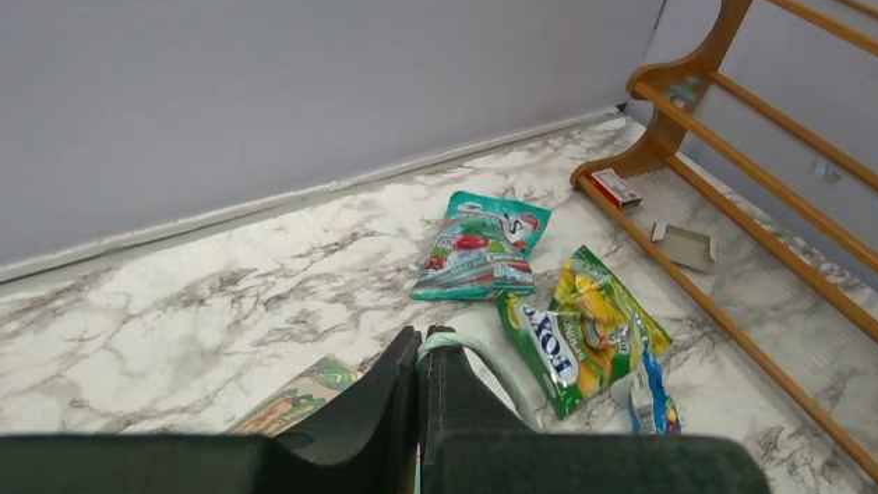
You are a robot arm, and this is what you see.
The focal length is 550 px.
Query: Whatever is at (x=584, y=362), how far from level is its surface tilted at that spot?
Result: 29 degrees
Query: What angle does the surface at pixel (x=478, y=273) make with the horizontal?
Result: 50 degrees
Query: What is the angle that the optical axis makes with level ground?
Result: 44 degrees
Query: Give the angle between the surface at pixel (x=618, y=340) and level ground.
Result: 38 degrees
